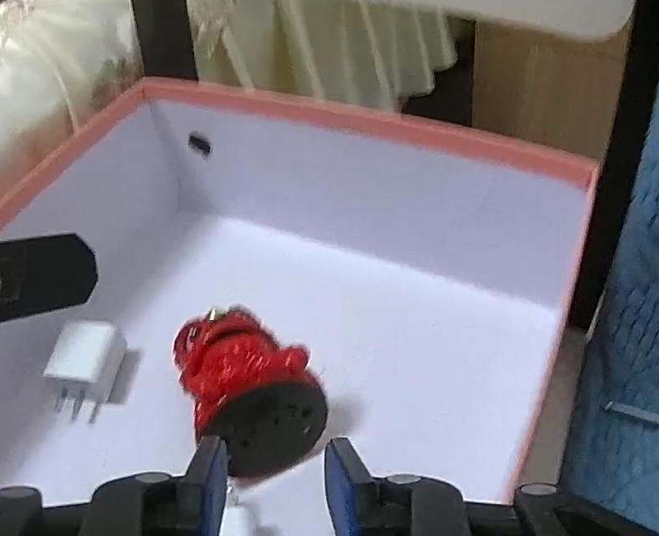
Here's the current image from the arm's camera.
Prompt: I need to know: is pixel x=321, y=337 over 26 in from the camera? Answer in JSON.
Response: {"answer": false}

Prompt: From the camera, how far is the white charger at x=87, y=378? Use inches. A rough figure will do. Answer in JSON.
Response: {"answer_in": 14}

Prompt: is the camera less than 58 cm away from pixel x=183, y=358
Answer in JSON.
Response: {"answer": true}

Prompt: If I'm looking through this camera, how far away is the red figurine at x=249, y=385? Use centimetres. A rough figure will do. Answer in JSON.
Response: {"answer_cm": 29}

